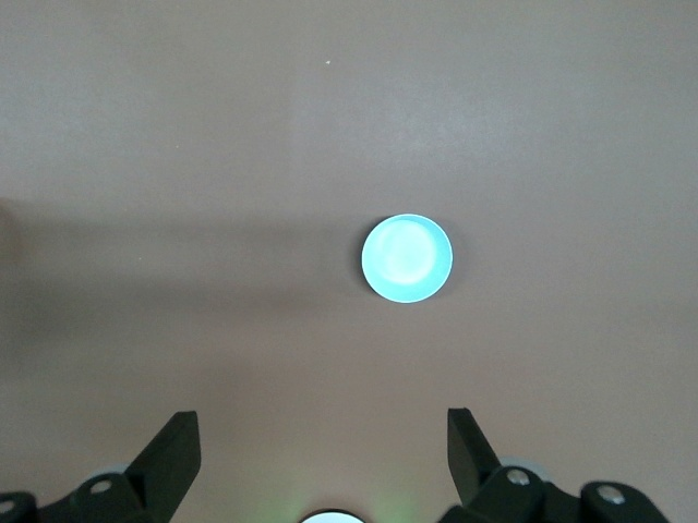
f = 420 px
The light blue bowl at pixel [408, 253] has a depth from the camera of 587 millimeters.
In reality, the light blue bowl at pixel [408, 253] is 120 millimeters wide.
